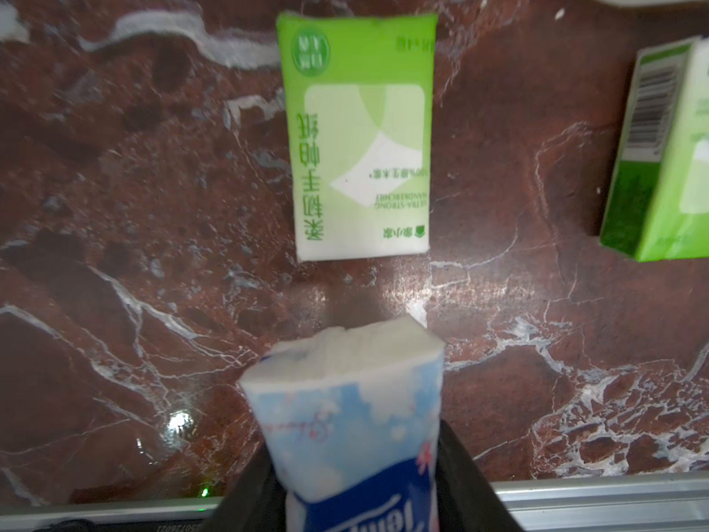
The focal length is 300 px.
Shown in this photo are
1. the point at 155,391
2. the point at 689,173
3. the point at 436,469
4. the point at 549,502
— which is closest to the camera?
the point at 436,469

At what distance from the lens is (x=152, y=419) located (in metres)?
0.172

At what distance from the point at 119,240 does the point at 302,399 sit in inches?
4.97

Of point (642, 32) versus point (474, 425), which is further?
point (474, 425)

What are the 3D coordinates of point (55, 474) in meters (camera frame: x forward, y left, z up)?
(0.183, 0.177, -0.116)

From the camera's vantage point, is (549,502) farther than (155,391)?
Yes

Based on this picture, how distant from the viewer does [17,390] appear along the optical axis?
0.163 meters

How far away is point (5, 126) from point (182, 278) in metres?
0.084

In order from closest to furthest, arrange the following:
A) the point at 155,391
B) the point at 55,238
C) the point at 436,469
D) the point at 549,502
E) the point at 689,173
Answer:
the point at 436,469 < the point at 689,173 < the point at 55,238 < the point at 155,391 < the point at 549,502

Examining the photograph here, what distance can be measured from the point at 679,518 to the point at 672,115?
27.1 centimetres

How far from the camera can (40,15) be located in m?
0.111

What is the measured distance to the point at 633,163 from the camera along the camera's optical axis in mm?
121

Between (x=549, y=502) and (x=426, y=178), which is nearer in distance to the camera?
(x=426, y=178)

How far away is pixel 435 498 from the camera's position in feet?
0.249

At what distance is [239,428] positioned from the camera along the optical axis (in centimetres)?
17.6

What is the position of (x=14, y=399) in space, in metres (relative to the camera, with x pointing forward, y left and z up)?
(0.165, 0.181, -0.067)

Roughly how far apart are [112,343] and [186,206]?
0.266 ft

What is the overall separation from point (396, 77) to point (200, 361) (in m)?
0.154

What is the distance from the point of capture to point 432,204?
0.137 metres

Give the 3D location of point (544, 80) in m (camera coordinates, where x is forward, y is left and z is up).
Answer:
(0.122, -0.079, 0.072)

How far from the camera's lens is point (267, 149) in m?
0.128

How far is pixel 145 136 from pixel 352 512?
14.4cm

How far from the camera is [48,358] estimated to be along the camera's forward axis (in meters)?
0.157
